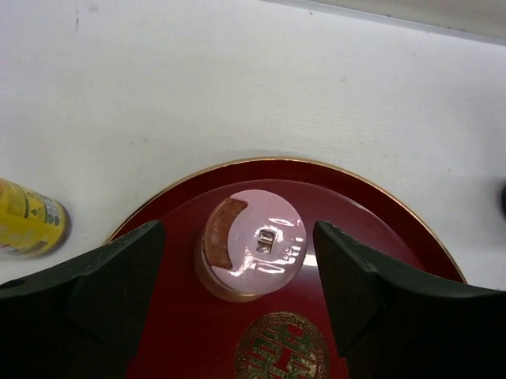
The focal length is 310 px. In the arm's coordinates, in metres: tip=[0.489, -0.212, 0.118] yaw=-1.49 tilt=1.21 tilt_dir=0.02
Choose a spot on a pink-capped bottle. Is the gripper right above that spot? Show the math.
Pink-capped bottle: at (250, 252)
Where the gripper would land: (237, 228)
Offset right in the image ≈ 0.004 m
Offset up in the image ≈ -0.012 m
Image right, in the arm's axes = (cos(yaw), sin(yaw)) = (cos(-1.49), sin(-1.49)) = (0.081, -0.997)
Image up, in the arm's axes = (-sin(yaw), cos(yaw)) = (0.997, 0.081)
Move = offset right × image right + offset up × image up = 0.004 × (0.081, -0.997) + (-0.012) × (0.997, 0.081) = (-0.012, -0.005) m
Goal = tip + move = (0.489, -0.212) + (-0.012, -0.005) = (0.477, -0.217) m
Distance to move = √((-0.012)² + (-0.005)²) = 0.013 m
Lined up (within 0.02 m)? 0.013 < 0.02, so yes
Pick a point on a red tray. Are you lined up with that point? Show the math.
Red tray: at (198, 335)
Where the gripper would land: (237, 228)
Offset right in the image ≈ -0.015 m
Offset up in the image ≈ -0.059 m
Image right, in the arm's axes = (cos(yaw), sin(yaw)) = (cos(-1.49), sin(-1.49)) = (0.081, -0.997)
Image up, in the arm's axes = (-sin(yaw), cos(yaw)) = (0.997, 0.081)
Move = offset right × image right + offset up × image up = -0.015 × (0.081, -0.997) + (-0.059) × (0.997, 0.081) = (-0.060, 0.010) m
Goal = tip + move = (0.489, -0.212) + (-0.060, 0.010) = (0.429, -0.202) m
Distance to move = √((-0.060)² + 0.010²) = 0.061 m
Lined up (within 0.02 m)? 0.061 ≥ 0.02, so no
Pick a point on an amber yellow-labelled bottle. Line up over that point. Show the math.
Amber yellow-labelled bottle: at (34, 220)
Where the gripper would land: (237, 228)
Offset right in the image ≈ -0.116 m
Offset up in the image ≈ 0.011 m
Image right, in the arm's axes = (cos(yaw), sin(yaw)) = (cos(-1.49), sin(-1.49)) = (0.081, -0.997)
Image up, in the arm's axes = (-sin(yaw), cos(yaw)) = (0.997, 0.081)
Move = offset right × image right + offset up × image up = -0.116 × (0.081, -0.997) + 0.011 × (0.997, 0.081) = (0.002, 0.117) m
Goal = tip + move = (0.489, -0.212) + (0.002, 0.117) = (0.491, -0.095) m
Distance to move = √(0.002² + 0.117²) = 0.117 m
Lined up before the move (within 0.02 m)? 0.117 ≥ 0.02, so no
